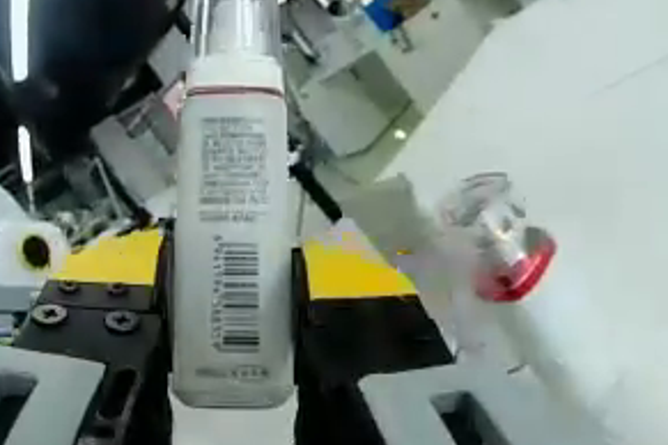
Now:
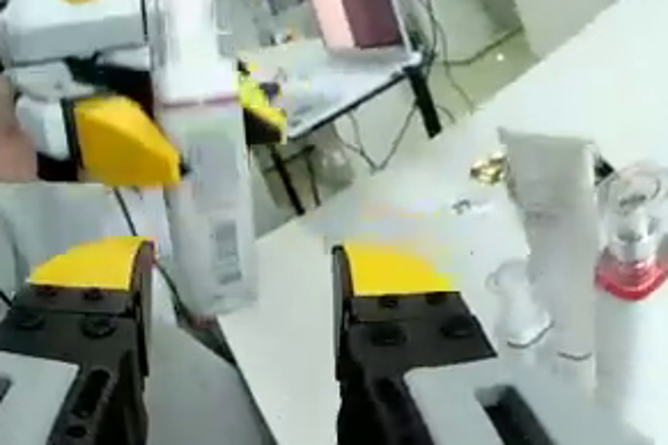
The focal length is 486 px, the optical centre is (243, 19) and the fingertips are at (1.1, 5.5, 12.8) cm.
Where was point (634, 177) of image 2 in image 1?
[473, 190]
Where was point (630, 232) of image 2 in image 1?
[482, 239]
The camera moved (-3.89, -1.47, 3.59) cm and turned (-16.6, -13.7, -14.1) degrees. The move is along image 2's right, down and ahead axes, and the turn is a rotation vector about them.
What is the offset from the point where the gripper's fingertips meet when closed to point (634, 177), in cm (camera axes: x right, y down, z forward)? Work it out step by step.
Match in image 1: (473, 190)
Lens distortion: too large to triangulate
Depth ≈ 15.8 cm
Right of the camera ≈ 17.7 cm
Down from the camera ≈ 7.2 cm
Offset = (right, down, depth) - fingertips = (17.7, 7.2, 15.8) - (1.1, 5.5, 12.8) = (16.6, 1.7, 3.0) cm
Between the fingers? no
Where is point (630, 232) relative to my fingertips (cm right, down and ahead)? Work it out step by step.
Match in image 1: (482, 239)
Lens distortion: too large to triangulate
Depth ≈ 14.5 cm
Right of the camera ≈ 16.8 cm
Down from the camera ≈ 9.3 cm
Offset = (right, down, depth) - fingertips = (16.8, 9.3, 14.5) - (1.1, 5.5, 12.8) = (15.7, 3.8, 1.7) cm
Between the fingers? no
